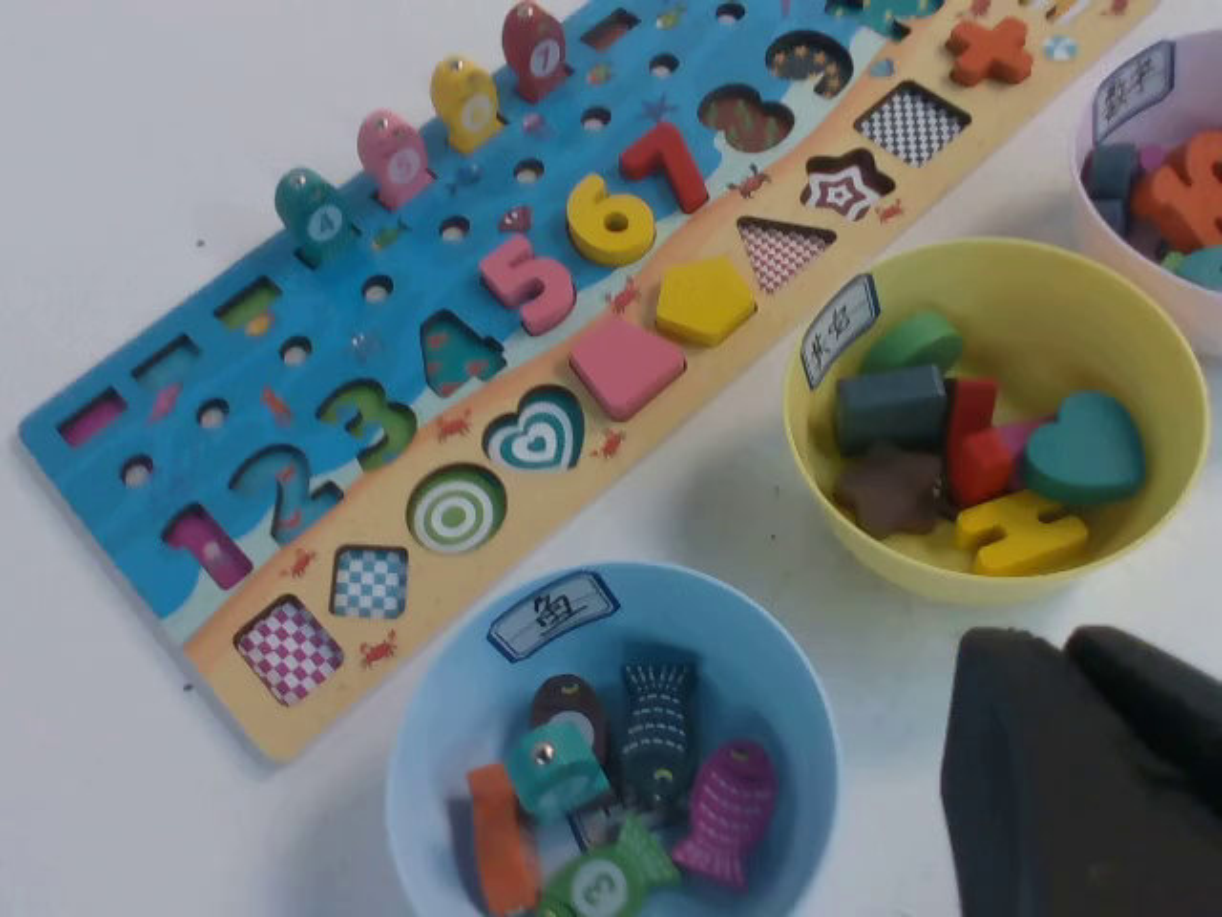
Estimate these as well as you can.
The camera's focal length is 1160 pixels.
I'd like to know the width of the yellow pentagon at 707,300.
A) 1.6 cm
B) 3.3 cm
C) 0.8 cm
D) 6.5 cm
B) 3.3 cm
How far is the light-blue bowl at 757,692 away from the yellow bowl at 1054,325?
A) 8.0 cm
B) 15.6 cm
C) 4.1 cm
B) 15.6 cm
